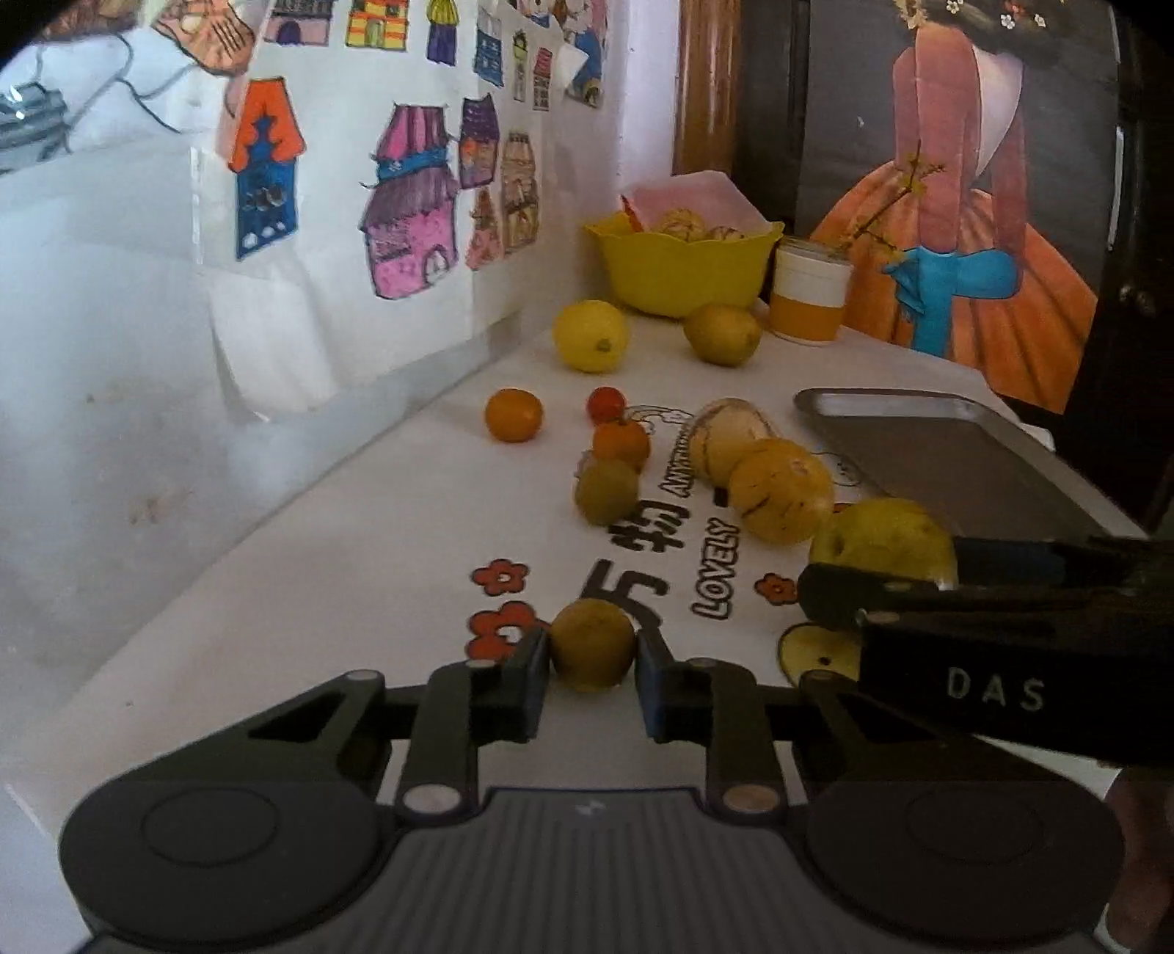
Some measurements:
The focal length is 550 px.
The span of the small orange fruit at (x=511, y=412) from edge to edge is 32 millimeters.
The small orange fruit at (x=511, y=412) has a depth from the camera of 288 millimeters.
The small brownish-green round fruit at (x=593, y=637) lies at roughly 141 millimeters from the camera.
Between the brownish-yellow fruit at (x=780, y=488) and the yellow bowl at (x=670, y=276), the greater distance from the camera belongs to the yellow bowl.
